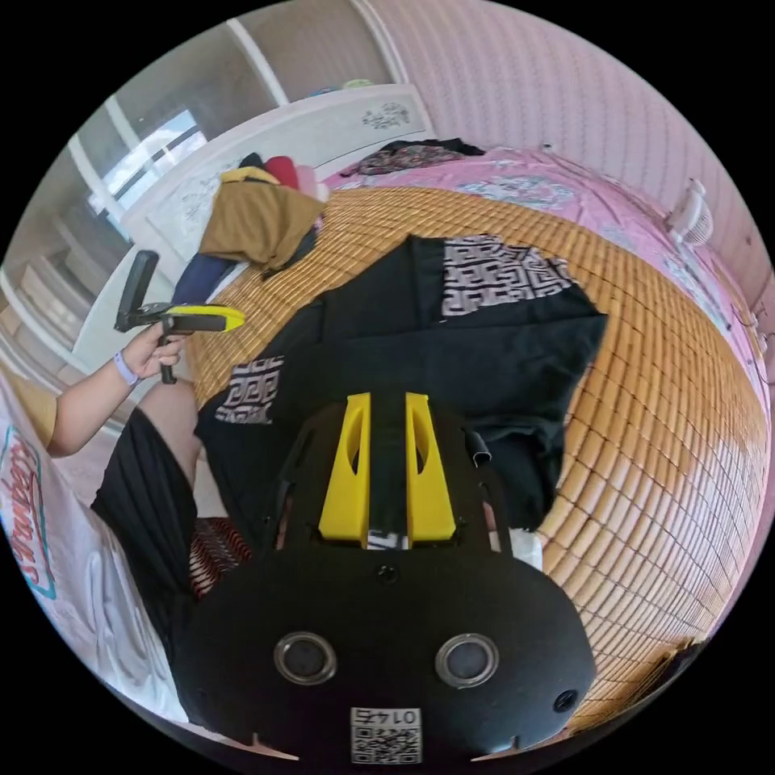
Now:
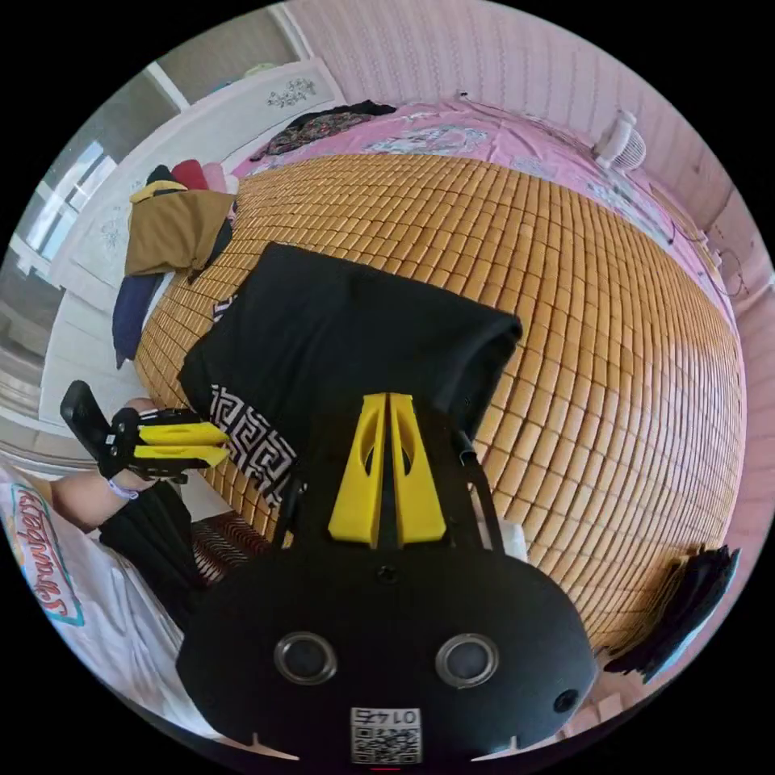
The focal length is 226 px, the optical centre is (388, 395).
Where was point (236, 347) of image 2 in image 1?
[303, 361]
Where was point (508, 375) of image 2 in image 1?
[588, 462]
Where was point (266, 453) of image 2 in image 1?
hidden
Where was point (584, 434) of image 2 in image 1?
[639, 531]
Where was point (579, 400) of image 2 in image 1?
[643, 495]
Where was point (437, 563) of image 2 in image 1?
on the gripper
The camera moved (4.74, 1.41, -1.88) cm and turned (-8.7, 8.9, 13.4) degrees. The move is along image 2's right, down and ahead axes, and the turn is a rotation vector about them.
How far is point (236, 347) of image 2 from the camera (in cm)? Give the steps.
Match in image 1: (303, 361)
Lens distortion: too large to triangulate
Depth ≈ 27.6 cm
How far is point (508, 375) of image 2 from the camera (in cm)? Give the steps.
Match in image 1: (588, 462)
Lens distortion: too large to triangulate
Depth ≈ 21.2 cm
